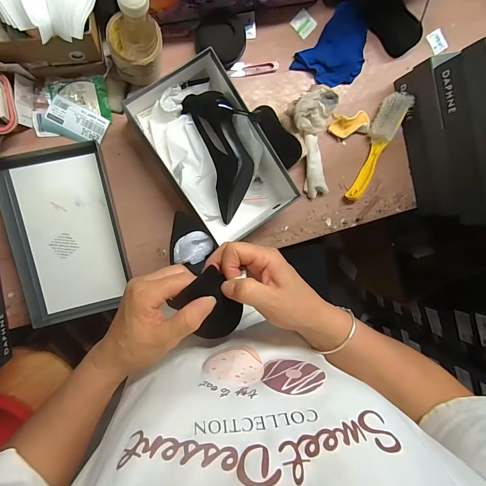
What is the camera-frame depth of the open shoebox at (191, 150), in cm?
54.5
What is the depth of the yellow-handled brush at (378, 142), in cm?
60.8
